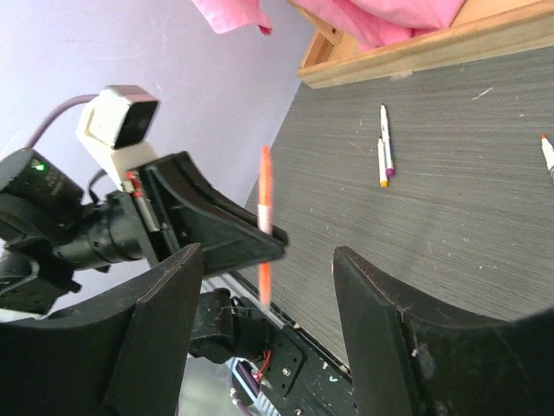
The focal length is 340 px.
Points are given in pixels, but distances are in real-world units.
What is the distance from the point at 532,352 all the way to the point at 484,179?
39.1 centimetres

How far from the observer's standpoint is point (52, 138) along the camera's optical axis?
2.021 feet

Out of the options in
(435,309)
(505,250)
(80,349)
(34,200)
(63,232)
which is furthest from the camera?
(505,250)

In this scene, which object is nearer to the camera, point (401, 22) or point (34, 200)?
point (34, 200)

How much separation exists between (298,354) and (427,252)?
227mm

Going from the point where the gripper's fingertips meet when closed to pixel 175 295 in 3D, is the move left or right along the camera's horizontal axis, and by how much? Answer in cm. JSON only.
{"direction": "left", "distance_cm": 2.9}

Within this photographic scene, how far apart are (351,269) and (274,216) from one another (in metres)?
0.542

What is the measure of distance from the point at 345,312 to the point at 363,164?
42.8cm

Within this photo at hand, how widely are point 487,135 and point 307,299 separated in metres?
0.319

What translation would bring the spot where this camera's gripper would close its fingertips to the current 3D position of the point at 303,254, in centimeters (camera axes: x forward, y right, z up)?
(40.7, 5.3, -5.1)

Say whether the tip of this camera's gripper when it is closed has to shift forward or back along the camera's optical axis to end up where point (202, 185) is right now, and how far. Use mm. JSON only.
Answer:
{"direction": "forward", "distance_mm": 134}

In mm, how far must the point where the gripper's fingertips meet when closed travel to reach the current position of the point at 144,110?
175

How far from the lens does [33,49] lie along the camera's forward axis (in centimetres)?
56.9

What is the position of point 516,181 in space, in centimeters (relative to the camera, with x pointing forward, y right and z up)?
(34.5, 25.0, 3.1)

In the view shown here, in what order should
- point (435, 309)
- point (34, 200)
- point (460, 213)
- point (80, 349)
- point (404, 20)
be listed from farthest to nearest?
point (404, 20) > point (460, 213) > point (34, 200) > point (435, 309) > point (80, 349)

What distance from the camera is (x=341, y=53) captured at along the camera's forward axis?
0.665 metres

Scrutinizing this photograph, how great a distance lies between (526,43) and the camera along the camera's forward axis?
37.7 centimetres

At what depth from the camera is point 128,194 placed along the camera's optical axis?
251mm

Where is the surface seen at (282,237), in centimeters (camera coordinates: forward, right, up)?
(27.6, 0.8, -2.0)

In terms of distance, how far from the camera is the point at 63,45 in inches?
23.13

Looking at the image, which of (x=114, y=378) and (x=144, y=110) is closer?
(x=114, y=378)

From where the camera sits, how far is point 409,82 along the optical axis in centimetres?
50.6

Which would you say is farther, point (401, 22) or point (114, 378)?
point (401, 22)

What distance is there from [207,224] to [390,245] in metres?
0.264

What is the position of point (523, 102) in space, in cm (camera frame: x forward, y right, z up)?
(36.7, 27.4, 11.9)

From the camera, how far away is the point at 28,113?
587mm

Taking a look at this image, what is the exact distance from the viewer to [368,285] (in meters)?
0.097
